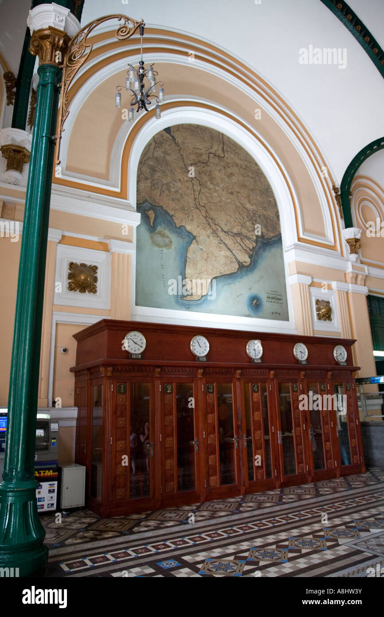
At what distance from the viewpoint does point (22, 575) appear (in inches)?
128

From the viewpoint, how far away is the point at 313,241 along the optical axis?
11719 mm

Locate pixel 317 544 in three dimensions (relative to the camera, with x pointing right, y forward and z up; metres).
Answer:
(1.35, 4.62, -2.54)

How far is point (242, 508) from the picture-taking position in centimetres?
635

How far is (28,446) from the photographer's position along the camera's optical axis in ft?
11.8

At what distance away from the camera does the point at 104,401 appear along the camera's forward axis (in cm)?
641

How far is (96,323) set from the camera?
6738mm

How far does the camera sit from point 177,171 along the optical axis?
32.0 feet

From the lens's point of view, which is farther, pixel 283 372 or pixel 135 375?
pixel 283 372

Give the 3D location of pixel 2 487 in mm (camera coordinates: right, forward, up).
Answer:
(-1521, 3457, -1439)

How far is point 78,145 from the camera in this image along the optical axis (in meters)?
8.49

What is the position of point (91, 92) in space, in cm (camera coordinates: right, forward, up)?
(-207, 880, 443)

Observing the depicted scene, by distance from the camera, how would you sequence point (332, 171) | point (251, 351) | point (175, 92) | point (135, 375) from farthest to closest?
point (332, 171), point (175, 92), point (251, 351), point (135, 375)

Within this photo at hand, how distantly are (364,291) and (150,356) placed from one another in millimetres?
8010

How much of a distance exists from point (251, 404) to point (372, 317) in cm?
681

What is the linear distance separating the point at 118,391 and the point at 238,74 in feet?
27.9

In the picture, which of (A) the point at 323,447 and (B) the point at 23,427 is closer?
(B) the point at 23,427

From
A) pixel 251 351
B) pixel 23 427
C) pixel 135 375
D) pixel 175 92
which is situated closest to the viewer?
pixel 23 427

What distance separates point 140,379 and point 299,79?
28.6ft

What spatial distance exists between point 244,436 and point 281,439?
90cm

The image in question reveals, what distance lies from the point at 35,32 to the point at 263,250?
7.37 metres

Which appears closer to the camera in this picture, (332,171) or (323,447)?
(323,447)

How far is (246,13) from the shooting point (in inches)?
370
